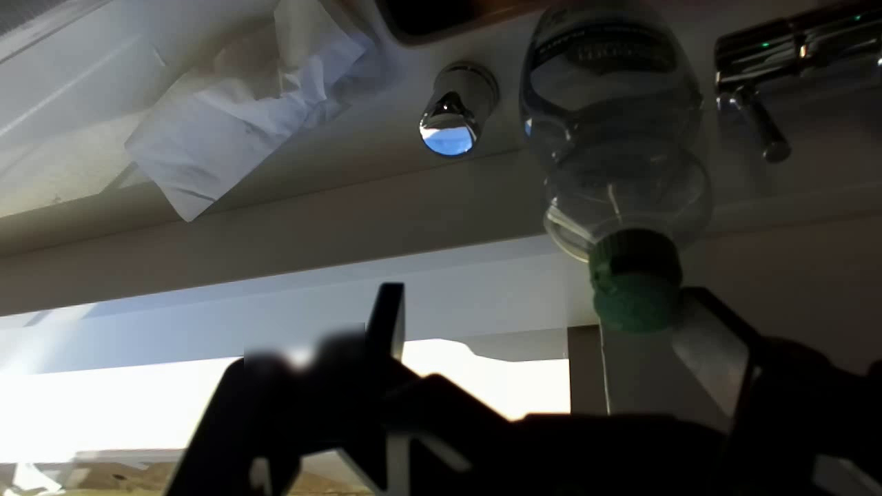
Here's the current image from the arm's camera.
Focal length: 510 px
Question: Which of the green cap located at column 632, row 259 or the bottle located at column 610, row 97 survives longer if the picture is cropped downward from its top?
Answer: the green cap

Question: Compared with the left side of the image, does the right side show less or more of the bottle located at column 610, row 97?
Answer: more

